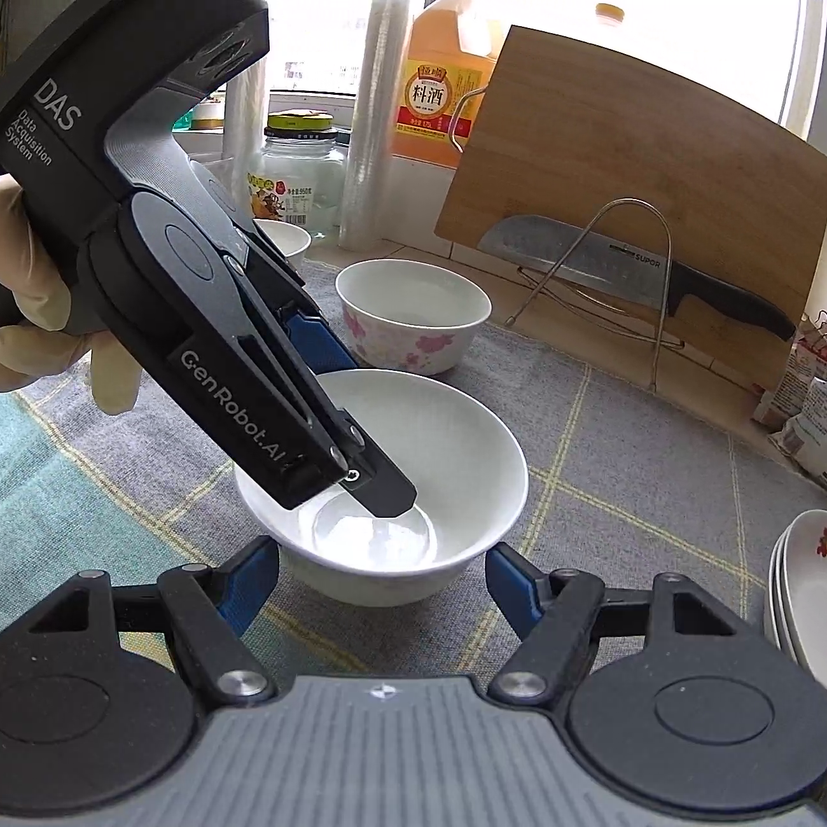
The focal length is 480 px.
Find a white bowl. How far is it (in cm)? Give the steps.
Pixel: (397, 326)
Opposite edges: (343, 305), (479, 328)
Size in pixels = sqrt((479 - 343)^2 + (328 - 305)^2) = 138 px
Real size ≈ 8.6 cm
Depth = focal length * real size / size in pixels = 480 * 8.6 / 138 = 29.9 cm
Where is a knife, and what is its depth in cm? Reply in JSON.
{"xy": [609, 265], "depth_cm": 35.1}
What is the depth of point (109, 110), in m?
0.070
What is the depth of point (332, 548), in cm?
17.1
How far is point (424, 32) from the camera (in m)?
0.380
